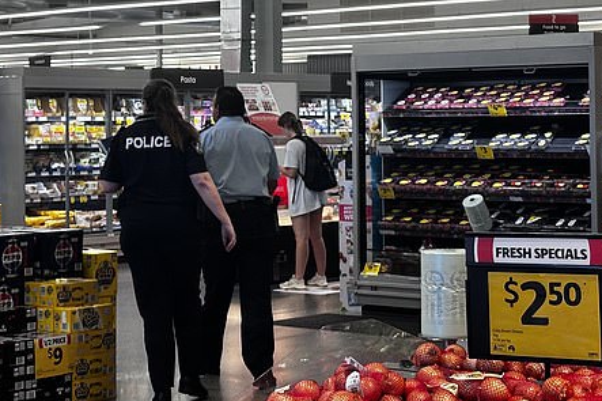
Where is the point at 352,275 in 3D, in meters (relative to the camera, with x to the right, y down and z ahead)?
(0.34, 0.50, 8.84)

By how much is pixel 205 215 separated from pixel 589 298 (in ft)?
11.7

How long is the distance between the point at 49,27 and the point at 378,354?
23.5 metres

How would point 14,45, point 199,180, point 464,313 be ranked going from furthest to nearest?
point 14,45 → point 199,180 → point 464,313

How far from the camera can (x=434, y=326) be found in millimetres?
4650

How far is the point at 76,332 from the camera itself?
22.3 ft

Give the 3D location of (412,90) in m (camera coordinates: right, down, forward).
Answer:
(0.75, -0.74, 8.93)

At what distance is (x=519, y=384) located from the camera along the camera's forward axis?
12.2 ft

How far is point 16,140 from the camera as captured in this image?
13.1 m

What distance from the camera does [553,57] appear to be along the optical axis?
782 cm

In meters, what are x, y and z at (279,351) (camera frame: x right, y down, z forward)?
(-0.14, 0.97, 8.53)

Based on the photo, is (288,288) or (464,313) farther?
(288,288)

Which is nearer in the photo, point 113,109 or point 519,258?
point 519,258

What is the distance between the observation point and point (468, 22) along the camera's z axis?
25.4 m

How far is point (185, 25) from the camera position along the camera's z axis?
33714 millimetres

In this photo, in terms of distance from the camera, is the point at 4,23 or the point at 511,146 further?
the point at 4,23

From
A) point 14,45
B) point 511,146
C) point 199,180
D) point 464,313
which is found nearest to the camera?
point 464,313

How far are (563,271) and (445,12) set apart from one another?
70.3 ft

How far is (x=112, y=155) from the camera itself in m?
6.71

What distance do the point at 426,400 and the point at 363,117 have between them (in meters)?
5.19

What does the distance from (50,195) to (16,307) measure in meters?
7.49

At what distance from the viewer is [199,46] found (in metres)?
33.7

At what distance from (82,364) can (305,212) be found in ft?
14.8
